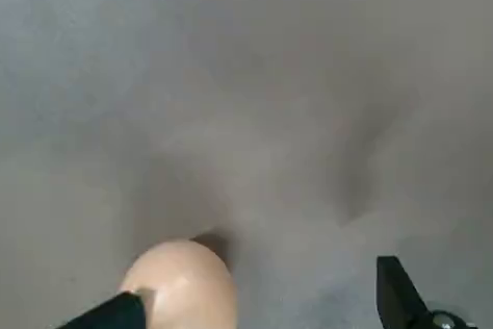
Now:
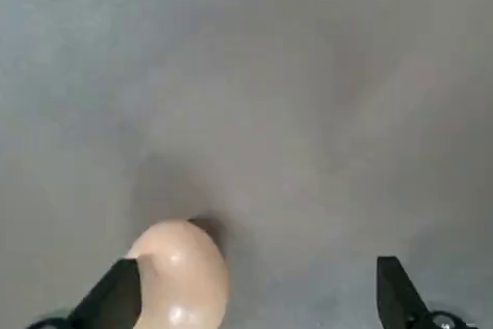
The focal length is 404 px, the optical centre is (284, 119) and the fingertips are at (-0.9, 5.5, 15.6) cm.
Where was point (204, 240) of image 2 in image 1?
[211, 261]
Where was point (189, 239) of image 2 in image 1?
[196, 261]
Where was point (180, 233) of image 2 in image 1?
[184, 257]
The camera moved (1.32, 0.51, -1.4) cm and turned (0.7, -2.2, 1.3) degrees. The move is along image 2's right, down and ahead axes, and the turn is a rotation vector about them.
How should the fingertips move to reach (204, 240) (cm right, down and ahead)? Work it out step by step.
In image 1: (211, 261)
Lens distortion: small
Corrected for the turn = (211, 261) rotated by (-0.7, 2.2, -1.3) degrees = (230, 267)
Shift in y = 267 - 240 = 27 px
Pixels from centre = 267 - 119 = 148 px
Depth = (focal length * move down - pixels from centre * move ahead) / shift = (404 * 0.51 - 148 * (-1.4)) / 27 = (206.04 - (-207.2)) / 27 = 413.24 / 27 = 15.3 cm
Right of the camera = (x - centre x) * depth / focal length = (204 - 284) * 15.3 / 404 = -3.0 cm
Down from the camera = (y - centre y) * depth / focal length = (240 - 119) * 15.3 / 404 = 4.6 cm
From the fingertips = (right, down, depth) - fingertips = (-3.0, 4.6, 15.3) - (-0.9, 5.5, 15.6) = (-2.1, -0.9, -0.3) cm
Between the fingers? maybe
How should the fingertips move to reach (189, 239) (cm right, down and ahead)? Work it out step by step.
In image 1: (196, 261)
Lens distortion: small
Corrected for the turn = (196, 261) rotated by (-0.7, 2.2, -1.3) degrees = (215, 267)
Shift in y = 267 - 239 = 28 px
Pixels from centre = 267 - 119 = 148 px
Depth = (focal length * move down - pixels from centre * move ahead) / shift = (404 * 0.51 - 148 * (-1.4)) / 28 = (206.04 - (-207.2)) / 28 = 413.24 / 28 = 14.8 cm
Right of the camera = (x - centre x) * depth / focal length = (189 - 284) * 14.8 / 404 = -3.5 cm
Down from the camera = (y - centre y) * depth / focal length = (239 - 119) * 14.8 / 404 = 4.4 cm
From the fingertips = (right, down, depth) - fingertips = (-3.5, 4.4, 14.8) - (-0.9, 5.5, 15.6) = (-2.6, -1.1, -0.8) cm
Between the fingers? maybe
